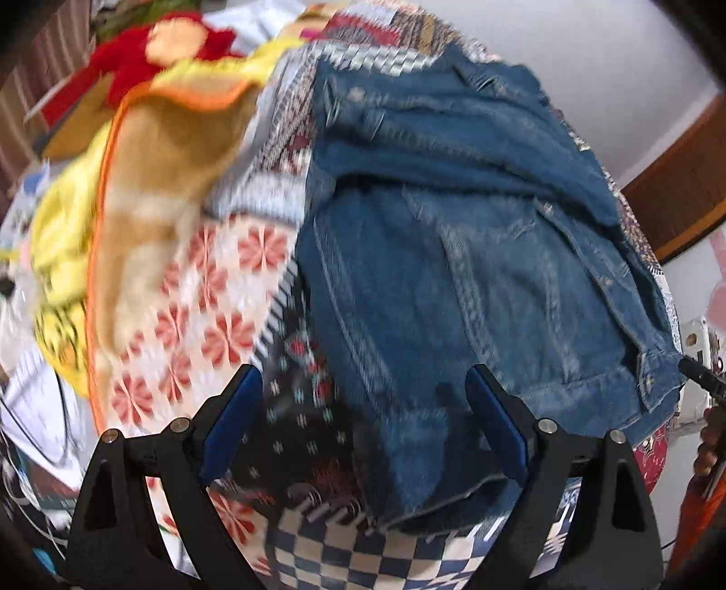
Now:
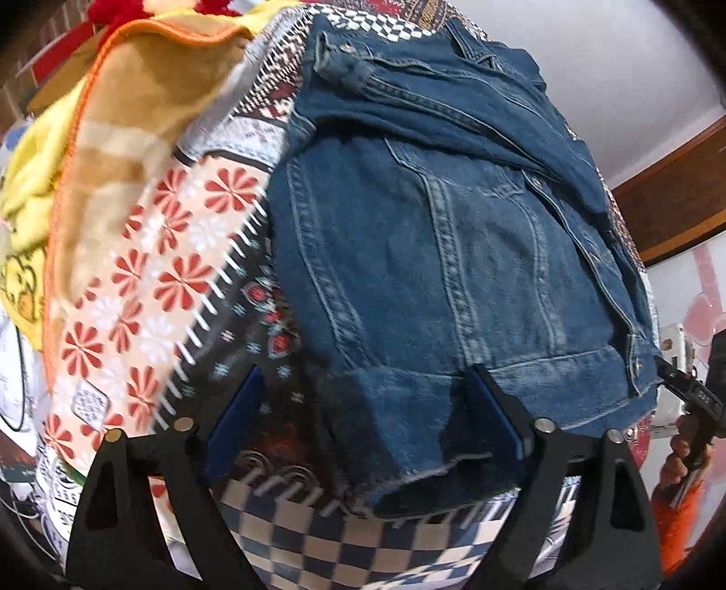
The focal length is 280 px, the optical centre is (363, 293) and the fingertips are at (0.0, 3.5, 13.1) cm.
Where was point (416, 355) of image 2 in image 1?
[441, 396]
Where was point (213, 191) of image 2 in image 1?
[245, 250]
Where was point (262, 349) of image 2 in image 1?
[306, 395]
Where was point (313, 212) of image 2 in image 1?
[341, 269]
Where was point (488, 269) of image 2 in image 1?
[504, 312]
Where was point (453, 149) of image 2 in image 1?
[465, 189]
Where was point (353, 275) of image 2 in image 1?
[382, 329]
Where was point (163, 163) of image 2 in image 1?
[193, 224]
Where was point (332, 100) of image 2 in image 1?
[347, 153]
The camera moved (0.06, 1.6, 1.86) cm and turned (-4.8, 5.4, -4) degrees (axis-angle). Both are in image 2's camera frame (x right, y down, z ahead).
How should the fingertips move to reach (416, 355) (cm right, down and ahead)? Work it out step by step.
Same point in image 1: (441, 396)
Lens distortion: too large to triangulate
Estimated depth ≈ 11.8 cm
Right of the camera = (x − centre x) × depth ÷ focal length = (416 − 363) × 11.8 ÷ 280 = 2.2 cm
Down from the camera = (y − centre y) × depth ÷ focal length = (355 − 293) × 11.8 ÷ 280 = 2.6 cm
From the fingertips = (right, down, depth) − fingertips = (2.2, 2.6, 11.8) − (0.0, 3.5, 13.1) = (2.2, -0.9, -1.3) cm
Is that point where the fingertips would close? maybe
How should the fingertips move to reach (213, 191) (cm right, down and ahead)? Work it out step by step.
Same point in image 1: (245, 250)
Lens distortion: too large to triangulate
Estimated depth ≈ 16.5 cm
Right of the camera ≈ -10.5 cm
Down from the camera ≈ -7.1 cm
From the fingertips = (right, down, depth) − fingertips = (-10.5, -7.1, 16.5) − (0.0, 3.5, 13.1) = (-10.5, -10.6, 3.4) cm
Is that point where the fingertips would close? no
